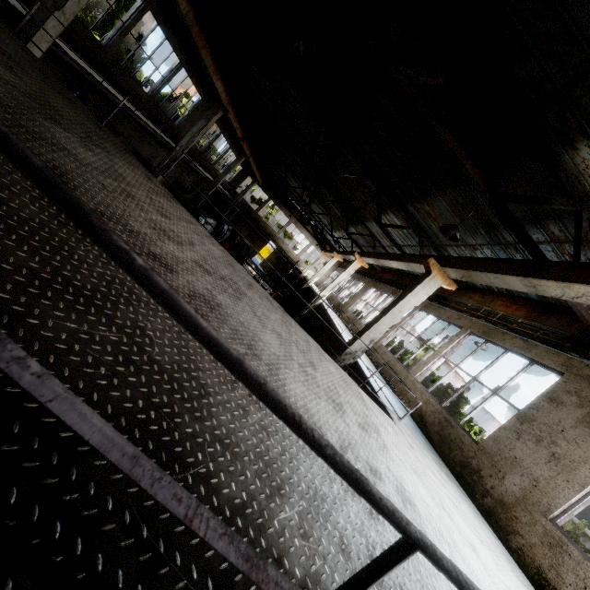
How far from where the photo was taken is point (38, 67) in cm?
426

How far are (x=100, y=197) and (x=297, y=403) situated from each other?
7.89 feet

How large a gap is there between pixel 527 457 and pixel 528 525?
1308mm

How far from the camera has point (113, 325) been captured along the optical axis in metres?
1.41

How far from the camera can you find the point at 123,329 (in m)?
1.44

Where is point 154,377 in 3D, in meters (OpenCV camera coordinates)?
(-0.65, 0.38, 1.36)

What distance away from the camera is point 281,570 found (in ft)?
3.70

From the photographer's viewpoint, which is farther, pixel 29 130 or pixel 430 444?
pixel 430 444

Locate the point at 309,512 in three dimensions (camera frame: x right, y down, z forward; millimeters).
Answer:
(74, 1130, 1535)

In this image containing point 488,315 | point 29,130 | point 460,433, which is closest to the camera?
point 29,130

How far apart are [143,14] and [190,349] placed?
1748 centimetres

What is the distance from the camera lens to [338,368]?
5535mm

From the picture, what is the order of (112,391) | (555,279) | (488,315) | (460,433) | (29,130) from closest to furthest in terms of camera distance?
(112,391) < (29,130) < (555,279) < (460,433) < (488,315)

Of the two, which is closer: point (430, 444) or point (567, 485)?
point (567, 485)

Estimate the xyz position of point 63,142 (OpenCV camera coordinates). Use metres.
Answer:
(-2.16, -1.42, 2.75)

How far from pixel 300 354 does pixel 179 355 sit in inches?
97.2

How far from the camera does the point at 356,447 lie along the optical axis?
2912 millimetres

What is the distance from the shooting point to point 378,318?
30.1ft

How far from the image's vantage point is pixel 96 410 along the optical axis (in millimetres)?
1011

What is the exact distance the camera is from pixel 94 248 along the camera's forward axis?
179cm

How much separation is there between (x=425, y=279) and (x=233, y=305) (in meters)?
7.29

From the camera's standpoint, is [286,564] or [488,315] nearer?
[286,564]

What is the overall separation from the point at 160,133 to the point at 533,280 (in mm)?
18950
